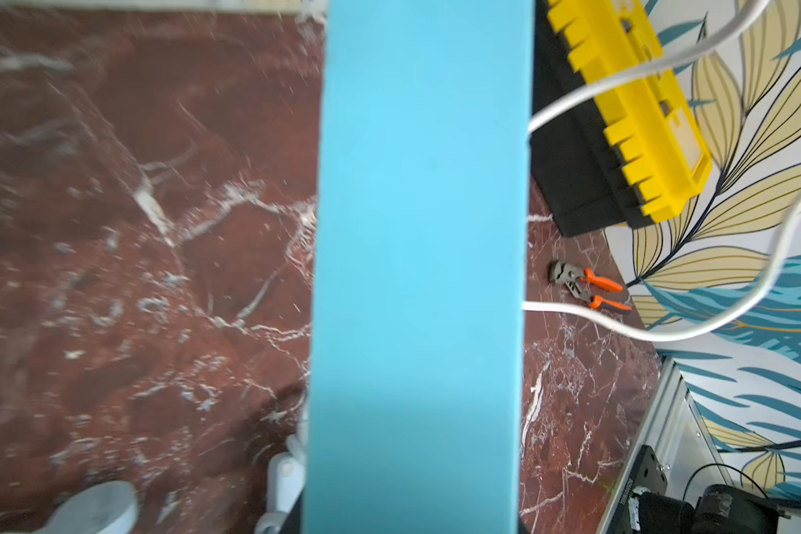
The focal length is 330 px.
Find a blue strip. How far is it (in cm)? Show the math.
Position in the image: (425, 112)
Edges: (316, 256), (525, 264)
Size in the image = √((525 − 316)² + (264 − 256)²) = 209 px
Actual size ≈ 3.0 cm
Distance = focal length × actual size / size in the image = 330 × 3.0 / 209 = 4.7 cm
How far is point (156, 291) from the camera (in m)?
0.241
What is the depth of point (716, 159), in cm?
50.8
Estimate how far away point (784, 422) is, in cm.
57.6
